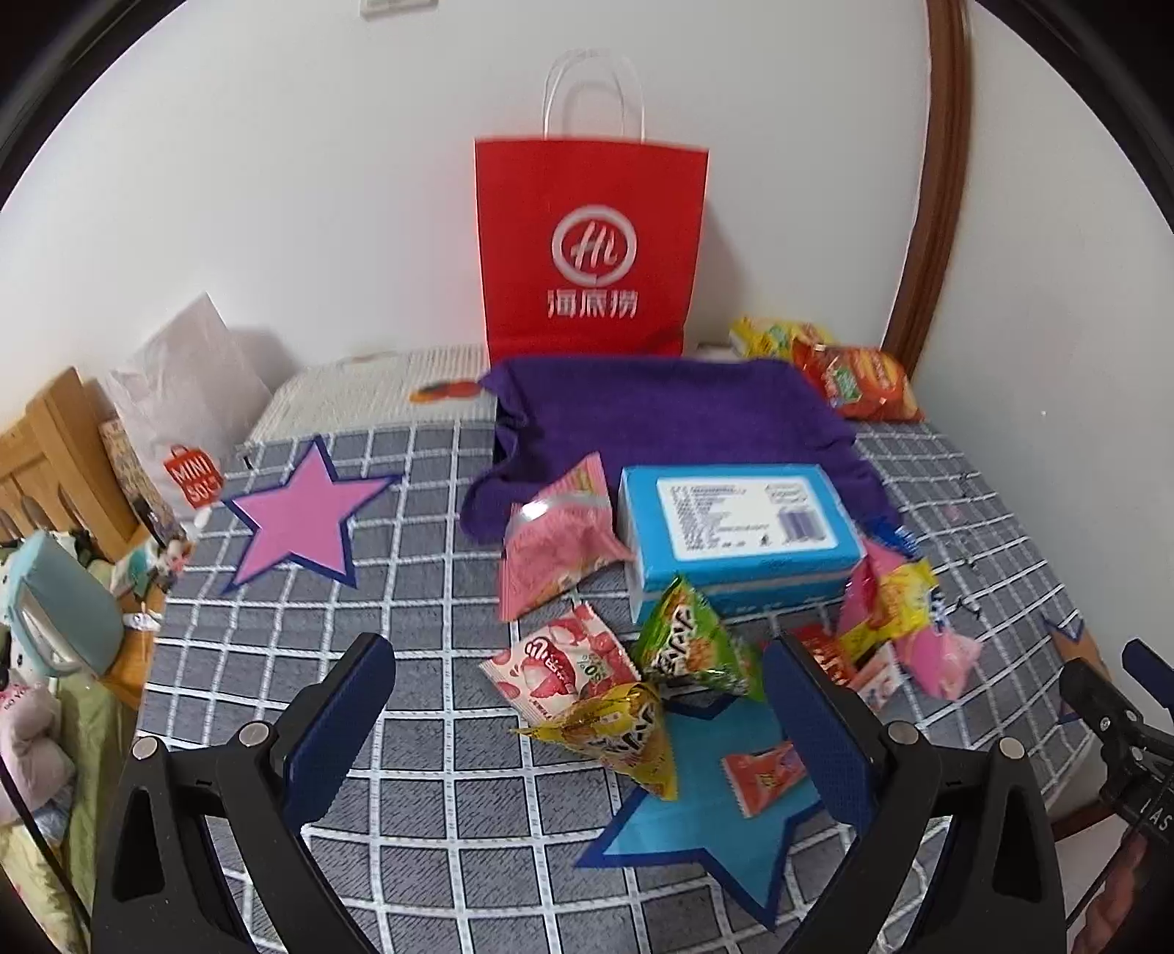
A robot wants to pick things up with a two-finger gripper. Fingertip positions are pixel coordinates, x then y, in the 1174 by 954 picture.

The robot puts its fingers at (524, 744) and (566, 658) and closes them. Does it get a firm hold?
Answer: No

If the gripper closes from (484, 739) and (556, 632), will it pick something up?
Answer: No

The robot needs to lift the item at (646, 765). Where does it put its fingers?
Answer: [[587, 771], [627, 680]]

